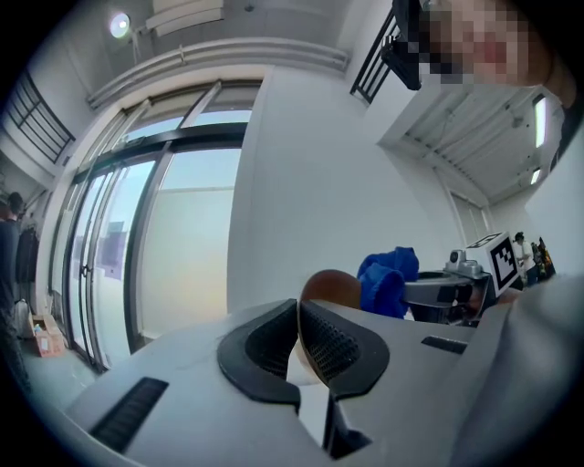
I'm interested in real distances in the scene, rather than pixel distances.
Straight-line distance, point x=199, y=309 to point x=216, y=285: 0.224 metres.
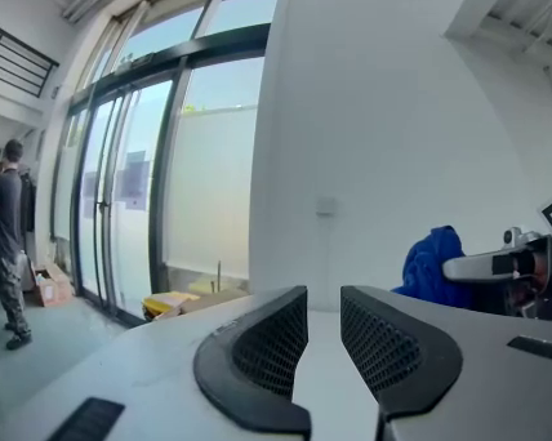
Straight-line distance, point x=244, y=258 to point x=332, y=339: 0.844 metres.
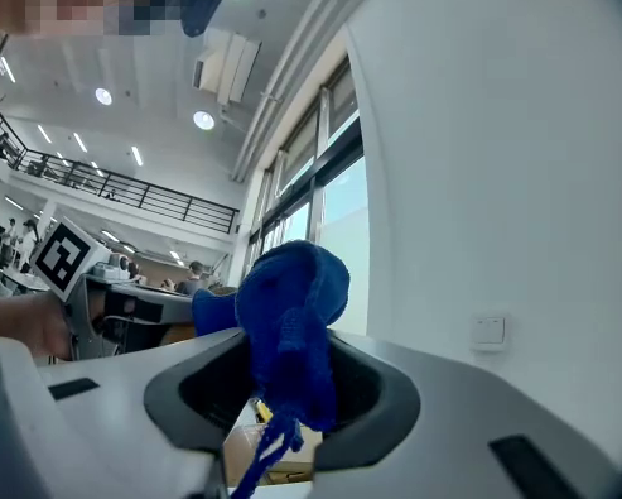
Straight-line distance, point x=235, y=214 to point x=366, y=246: 4.491 metres.
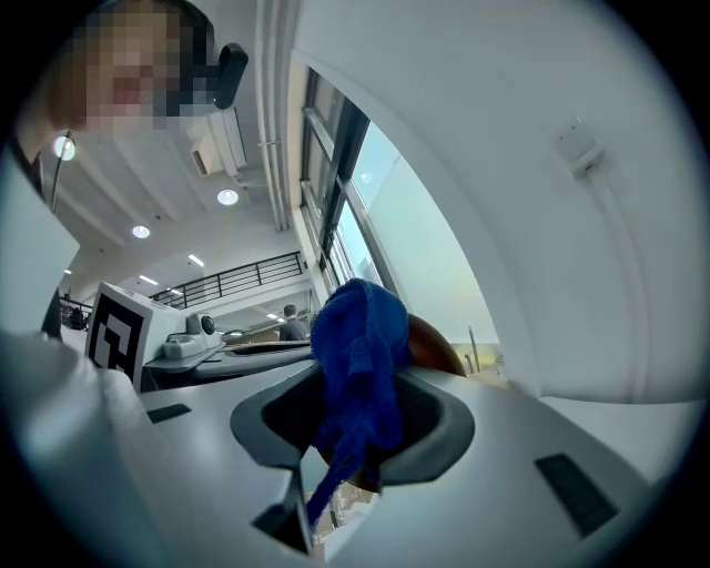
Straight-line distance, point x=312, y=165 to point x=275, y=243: 2.739 metres.
